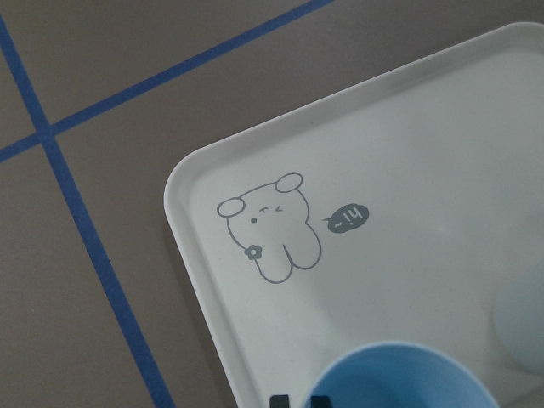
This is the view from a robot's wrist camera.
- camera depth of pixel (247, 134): 10.6 inches
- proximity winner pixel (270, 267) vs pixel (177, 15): pixel (270, 267)
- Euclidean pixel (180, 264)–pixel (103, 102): 5.4 inches
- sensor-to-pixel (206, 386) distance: 8.8 inches
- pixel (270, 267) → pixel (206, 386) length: 3.0 inches
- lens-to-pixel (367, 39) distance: 11.9 inches
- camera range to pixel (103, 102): 11.3 inches
